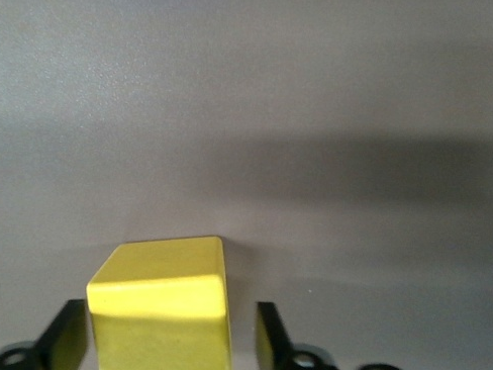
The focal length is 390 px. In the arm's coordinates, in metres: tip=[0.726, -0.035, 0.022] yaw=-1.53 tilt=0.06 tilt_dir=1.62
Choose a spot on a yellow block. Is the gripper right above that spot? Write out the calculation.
Yellow block: at (158, 292)
Where the gripper would land: (173, 319)
Gap right in the picture ≈ -0.002 m
Gap up in the picture ≈ 0.022 m
Picture right, in the arm's axes = (cos(yaw), sin(yaw)) = (cos(-1.53), sin(-1.53)) = (0.041, -0.999)
Picture up, in the arm's axes = (-sin(yaw), cos(yaw)) = (0.999, 0.041)
Move = gap right × picture right + gap up × picture up = -0.002 × (0.041, -0.999) + 0.022 × (0.999, 0.041) = (0.022, 0.003) m
Target = tip + move = (0.726, -0.035) + (0.022, 0.003) = (0.748, -0.032) m
Distance to move = √(0.022² + 0.003²) = 0.022 m
Lined up (within 0.02 m)? 0.022 ≥ 0.02, so no
